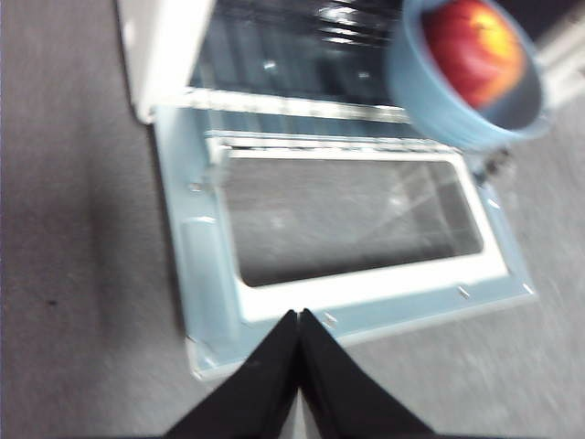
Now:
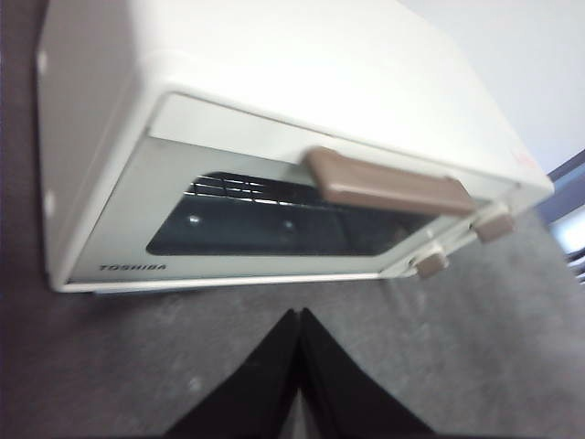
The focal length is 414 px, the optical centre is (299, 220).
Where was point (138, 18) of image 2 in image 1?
out of view
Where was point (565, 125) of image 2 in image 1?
out of view
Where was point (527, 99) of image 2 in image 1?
out of view
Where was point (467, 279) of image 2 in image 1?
[570, 151]
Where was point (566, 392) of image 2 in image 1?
out of view
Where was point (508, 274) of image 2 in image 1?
out of view
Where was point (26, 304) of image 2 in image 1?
[127, 140]
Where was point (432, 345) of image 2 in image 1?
[523, 212]
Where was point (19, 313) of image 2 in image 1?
[122, 147]
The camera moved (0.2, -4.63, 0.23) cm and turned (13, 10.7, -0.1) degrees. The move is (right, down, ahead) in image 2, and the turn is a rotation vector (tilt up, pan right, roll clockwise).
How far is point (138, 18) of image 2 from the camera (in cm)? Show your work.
Match in image 1: out of view, so can't triangulate
Depth: about 15.2 cm
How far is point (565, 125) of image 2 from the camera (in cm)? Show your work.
Match in image 1: out of view, so can't triangulate
Depth: about 125.7 cm
